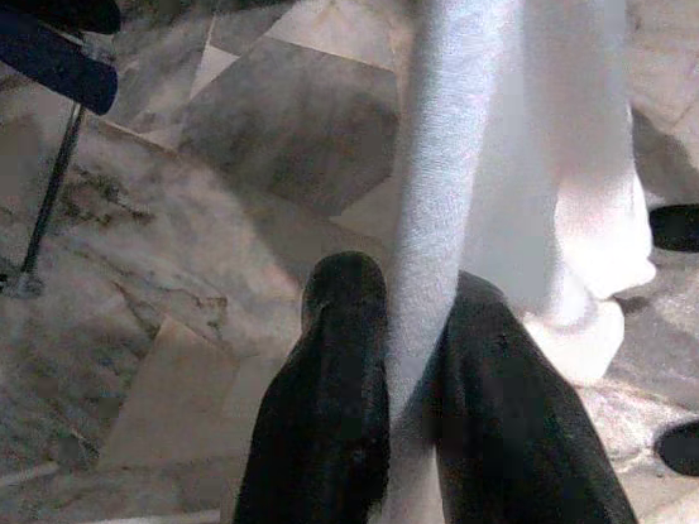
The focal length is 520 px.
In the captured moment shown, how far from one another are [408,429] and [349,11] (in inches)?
39.95

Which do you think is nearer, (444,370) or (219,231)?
(444,370)

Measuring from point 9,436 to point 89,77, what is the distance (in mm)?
821

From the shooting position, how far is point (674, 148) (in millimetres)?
721

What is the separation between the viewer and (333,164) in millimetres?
900

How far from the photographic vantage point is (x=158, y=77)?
1.097 meters

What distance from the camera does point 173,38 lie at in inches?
43.51

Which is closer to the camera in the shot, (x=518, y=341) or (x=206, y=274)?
(x=518, y=341)

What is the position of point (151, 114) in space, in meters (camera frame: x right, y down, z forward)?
(-0.422, -0.315, 1.081)

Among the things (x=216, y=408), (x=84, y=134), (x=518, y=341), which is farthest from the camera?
(x=84, y=134)

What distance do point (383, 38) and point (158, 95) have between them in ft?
1.644

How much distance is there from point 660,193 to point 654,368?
0.249 metres

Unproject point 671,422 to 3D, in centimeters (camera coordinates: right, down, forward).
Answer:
(41.8, 20.8, 64.4)

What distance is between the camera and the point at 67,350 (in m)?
1.041

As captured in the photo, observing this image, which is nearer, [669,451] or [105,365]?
[669,451]

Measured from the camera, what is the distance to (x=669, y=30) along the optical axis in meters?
0.759

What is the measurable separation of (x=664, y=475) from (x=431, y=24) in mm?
757

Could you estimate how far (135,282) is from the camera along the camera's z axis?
1.007 m

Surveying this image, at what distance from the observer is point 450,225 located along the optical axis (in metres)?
0.069

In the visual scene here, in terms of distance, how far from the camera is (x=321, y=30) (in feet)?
3.174

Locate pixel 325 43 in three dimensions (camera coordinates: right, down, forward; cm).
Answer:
(-4.6, -41.7, 95.8)

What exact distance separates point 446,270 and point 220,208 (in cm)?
93.6

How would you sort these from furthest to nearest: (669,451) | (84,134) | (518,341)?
(84,134)
(669,451)
(518,341)
